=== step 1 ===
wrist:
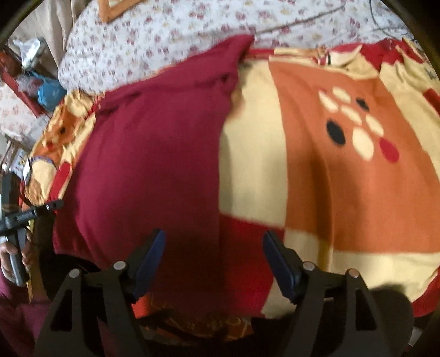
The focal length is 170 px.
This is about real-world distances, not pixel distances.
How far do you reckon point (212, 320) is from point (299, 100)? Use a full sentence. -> Measured in 3D, the distance from point (212, 320) to point (299, 100) is 0.656 metres.
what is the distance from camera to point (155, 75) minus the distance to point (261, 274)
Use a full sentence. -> In this image, point (155, 75) is behind point (261, 274) by roughly 0.144 metres.
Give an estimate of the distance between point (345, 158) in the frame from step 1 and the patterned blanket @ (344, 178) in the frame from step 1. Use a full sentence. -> From point (345, 158) in the frame from step 1 to the patterned blanket @ (344, 178) in the frame from step 1 it is 0.023 metres.
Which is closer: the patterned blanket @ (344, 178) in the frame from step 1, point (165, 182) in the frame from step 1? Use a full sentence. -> Measured from the camera, the closer of the patterned blanket @ (344, 178) in the frame from step 1 and point (165, 182) in the frame from step 1 is the patterned blanket @ (344, 178) in the frame from step 1.
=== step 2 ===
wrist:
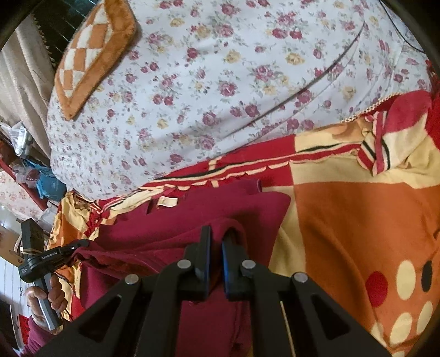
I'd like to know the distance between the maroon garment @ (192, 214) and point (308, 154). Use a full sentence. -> Going straight from the maroon garment @ (192, 214) to point (308, 154) covers 0.180 metres.
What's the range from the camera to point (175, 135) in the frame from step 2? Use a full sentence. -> The distance from the camera to point (175, 135) in the frame from step 2 is 0.292 metres.
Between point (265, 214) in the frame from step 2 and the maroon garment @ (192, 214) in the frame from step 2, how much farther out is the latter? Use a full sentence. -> The maroon garment @ (192, 214) in the frame from step 2 sits deeper in the scene than point (265, 214) in the frame from step 2, by 0.057 metres.
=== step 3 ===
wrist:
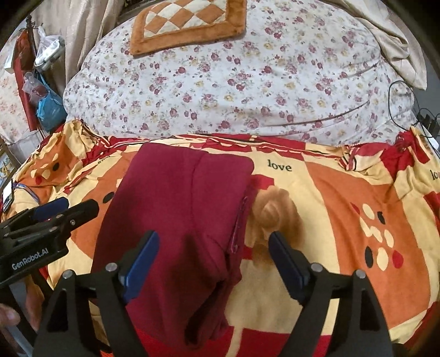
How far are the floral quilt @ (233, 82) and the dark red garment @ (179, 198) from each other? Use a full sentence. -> The 3D distance between the floral quilt @ (233, 82) and the dark red garment @ (179, 198) comes to 0.381 metres.
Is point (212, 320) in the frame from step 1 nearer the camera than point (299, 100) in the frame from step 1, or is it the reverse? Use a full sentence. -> Of point (212, 320) in the frame from step 1 and point (299, 100) in the frame from step 1, the shallower in depth is point (299, 100) in the frame from step 1.
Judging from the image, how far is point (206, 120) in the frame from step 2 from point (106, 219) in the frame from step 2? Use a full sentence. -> In the real scene, point (206, 120) in the frame from step 2 and point (106, 219) in the frame from step 2 are separated by 0.430 metres, point to point.
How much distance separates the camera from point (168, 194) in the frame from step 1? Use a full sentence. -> The distance from the camera to point (168, 194) in the frame from step 1 is 0.182 metres.
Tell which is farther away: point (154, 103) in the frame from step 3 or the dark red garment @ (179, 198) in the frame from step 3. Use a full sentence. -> When point (154, 103) in the frame from step 3 and the dark red garment @ (179, 198) in the frame from step 3 are compared by camera distance, the farther is point (154, 103) in the frame from step 3.
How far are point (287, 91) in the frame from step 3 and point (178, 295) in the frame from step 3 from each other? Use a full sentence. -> Point (287, 91) in the frame from step 3 and point (178, 295) in the frame from step 3 are 0.489 metres apart.
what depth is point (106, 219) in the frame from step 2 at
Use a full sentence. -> By my estimate, point (106, 219) in the frame from step 2 is 0.446 metres from the camera.
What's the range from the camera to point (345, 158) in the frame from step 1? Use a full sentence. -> The camera depth at point (345, 158) in the frame from step 1 is 0.130 metres.
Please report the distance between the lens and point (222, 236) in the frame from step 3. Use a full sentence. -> The z-distance from the camera to point (222, 236) in the frame from step 3 is 0.155 metres.
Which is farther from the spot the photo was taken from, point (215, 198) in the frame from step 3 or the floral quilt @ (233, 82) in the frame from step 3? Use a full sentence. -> Depth comparison of point (215, 198) in the frame from step 3 and the floral quilt @ (233, 82) in the frame from step 3: the farther is the floral quilt @ (233, 82) in the frame from step 3.
